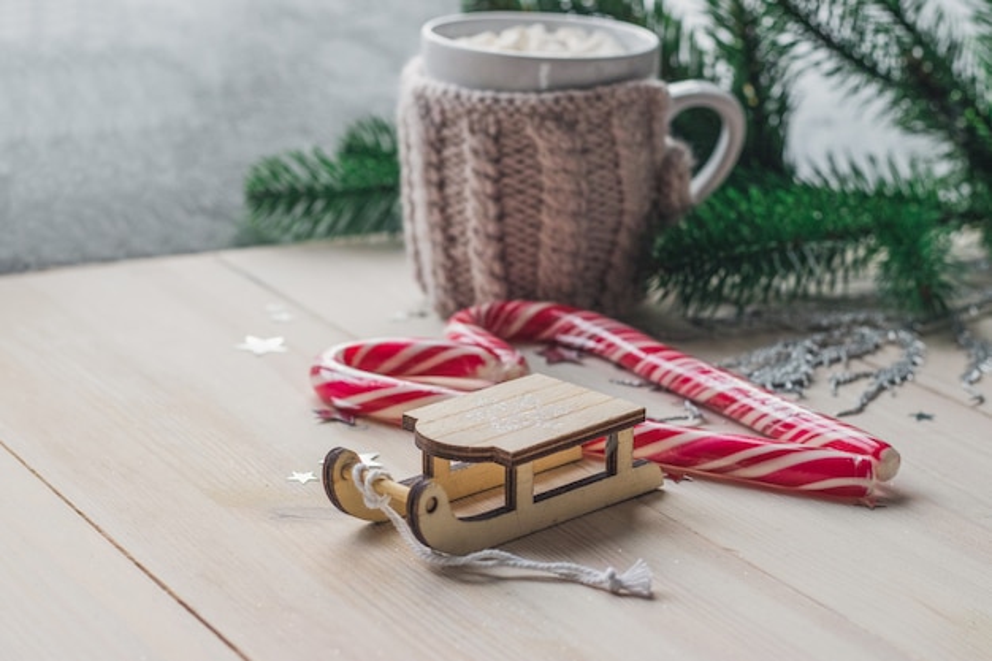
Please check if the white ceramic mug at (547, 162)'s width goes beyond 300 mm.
no
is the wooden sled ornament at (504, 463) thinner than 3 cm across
no
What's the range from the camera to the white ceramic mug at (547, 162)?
Roughly 69.9 cm from the viewpoint.
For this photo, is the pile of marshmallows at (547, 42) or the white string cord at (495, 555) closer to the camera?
The white string cord, it seems.
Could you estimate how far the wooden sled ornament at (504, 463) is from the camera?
56.8 cm or so.
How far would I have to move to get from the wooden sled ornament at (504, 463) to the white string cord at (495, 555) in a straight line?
2.5 cm
